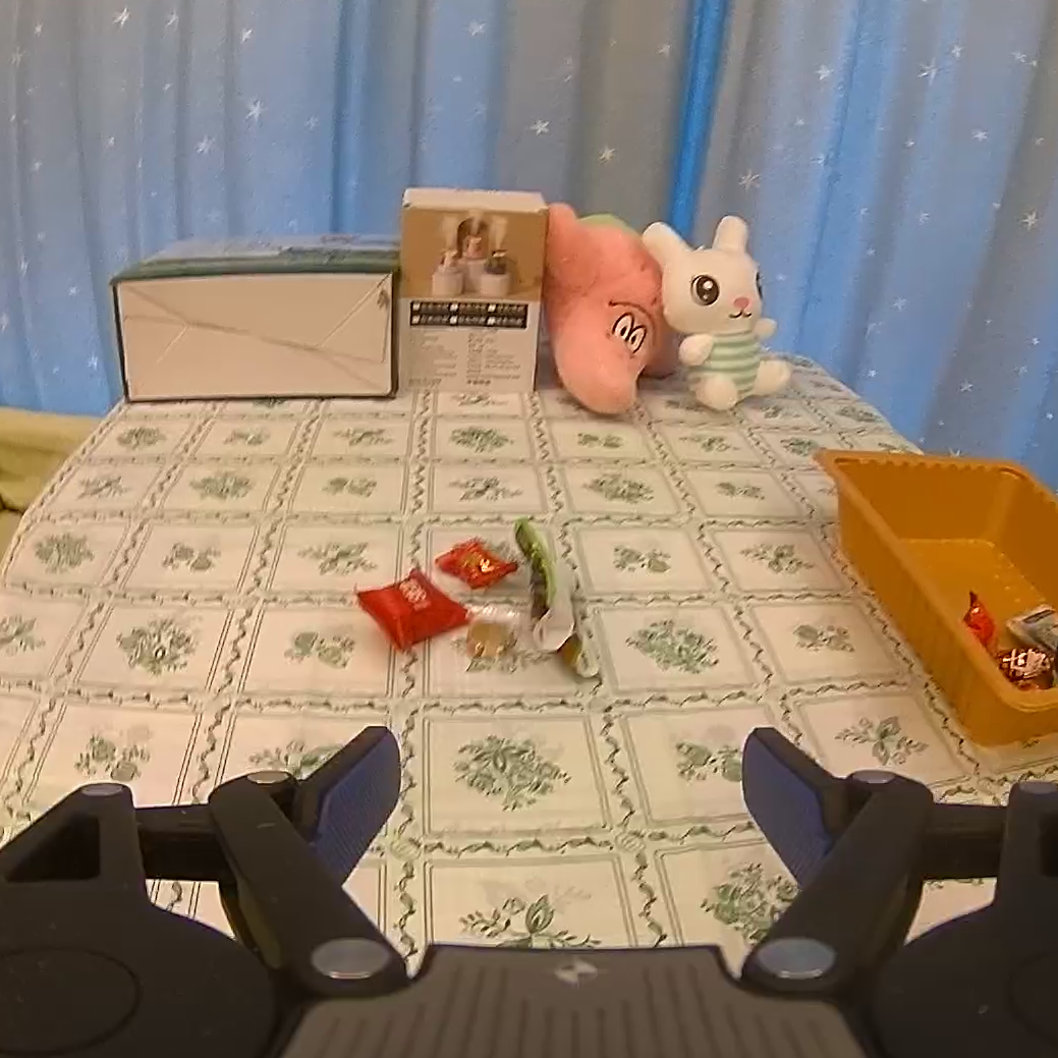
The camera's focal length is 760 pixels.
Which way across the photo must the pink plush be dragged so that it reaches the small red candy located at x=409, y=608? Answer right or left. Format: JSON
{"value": "left"}
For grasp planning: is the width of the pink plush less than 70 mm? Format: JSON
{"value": false}
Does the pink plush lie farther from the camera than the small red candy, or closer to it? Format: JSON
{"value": "farther"}
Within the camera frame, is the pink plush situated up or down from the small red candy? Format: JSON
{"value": "up"}
